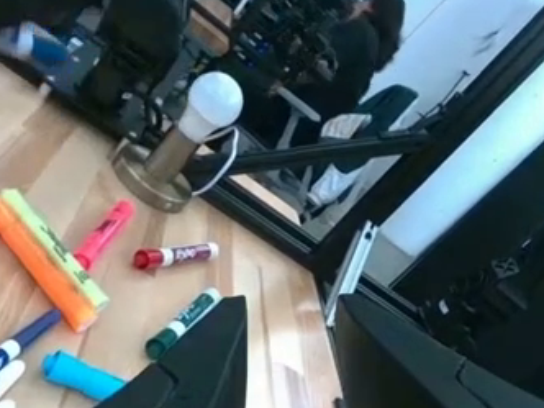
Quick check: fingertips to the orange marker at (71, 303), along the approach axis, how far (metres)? 0.229 metres
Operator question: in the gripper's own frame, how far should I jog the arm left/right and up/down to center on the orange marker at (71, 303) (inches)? 5.2 inches to the left and 4.6 inches down
